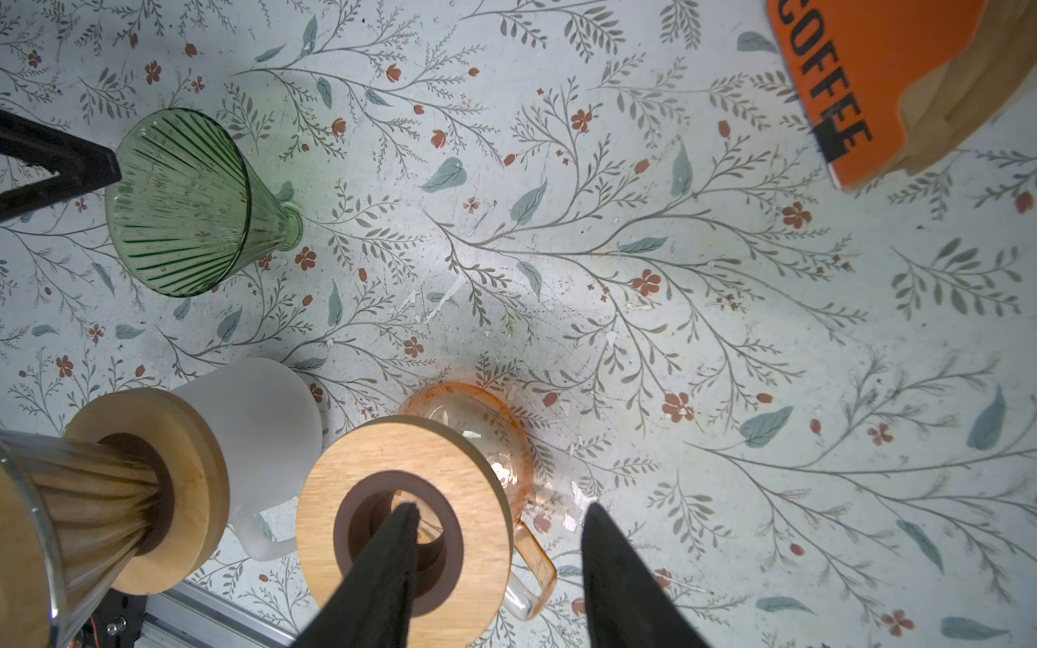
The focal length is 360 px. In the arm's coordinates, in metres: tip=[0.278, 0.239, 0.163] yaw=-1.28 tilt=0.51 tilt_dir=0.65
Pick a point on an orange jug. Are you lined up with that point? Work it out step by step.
Orange jug: at (482, 427)
Where the gripper would land: (541, 397)
Error right in the picture ≈ -0.039 m
Error up in the picture ≈ -0.018 m
Picture right, in the arm's axes = (cos(yaw), sin(yaw)) = (cos(-1.28), sin(-1.28)) = (0.287, -0.958)
Picture up, in the arm's axes = (-sin(yaw), cos(yaw)) = (0.958, 0.287)
Move = error right × picture right + error up × picture up = -0.039 × (0.287, -0.958) + (-0.018) × (0.958, 0.287) = (-0.028, 0.032) m
New position = tip + move = (0.278, 0.239) + (-0.028, 0.032) = (0.250, 0.271) m
Distance to move = √((-0.028)² + 0.032²) = 0.043 m
Lined up (within 0.02 m)? 0.043 ≥ 0.02, so no
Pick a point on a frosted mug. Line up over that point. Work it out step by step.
Frosted mug: at (263, 414)
Where the gripper would land: (541, 397)
Error right in the picture ≈ -0.168 m
Error up in the picture ≈ -0.005 m
Picture right, in the arm's axes = (cos(yaw), sin(yaw)) = (cos(-1.28), sin(-1.28)) = (0.287, -0.958)
Picture up, in the arm's axes = (-sin(yaw), cos(yaw)) = (0.958, 0.287)
Move = error right × picture right + error up × picture up = -0.168 × (0.287, -0.958) + (-0.005) × (0.958, 0.287) = (-0.053, 0.160) m
New position = tip + move = (0.278, 0.239) + (-0.053, 0.160) = (0.225, 0.399) m
Distance to move = √((-0.053)² + 0.160²) = 0.169 m
Lined up before the move (within 0.02 m)? 0.169 ≥ 0.02, so no
